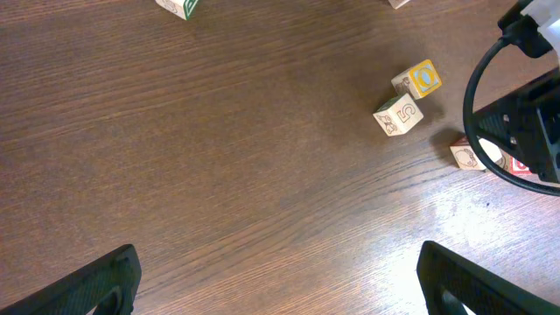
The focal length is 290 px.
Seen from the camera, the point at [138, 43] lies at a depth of 0.26 m.
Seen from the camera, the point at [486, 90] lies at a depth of 0.34 m.
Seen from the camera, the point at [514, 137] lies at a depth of 0.23 m.
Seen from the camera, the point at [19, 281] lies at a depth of 0.24 m.
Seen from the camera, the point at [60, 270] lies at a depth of 0.25 m.
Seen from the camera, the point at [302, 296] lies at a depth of 0.29 m.
